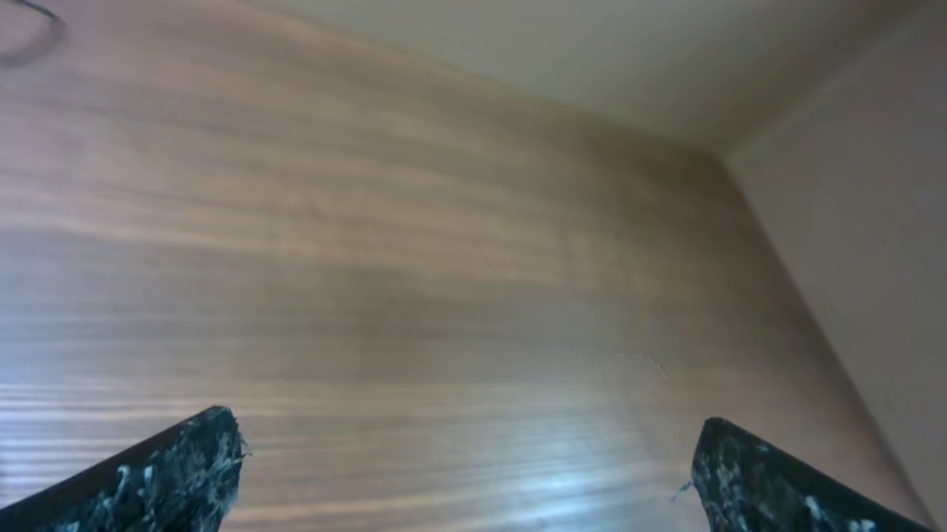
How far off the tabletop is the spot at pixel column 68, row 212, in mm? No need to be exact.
0
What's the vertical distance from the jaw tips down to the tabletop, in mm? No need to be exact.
321
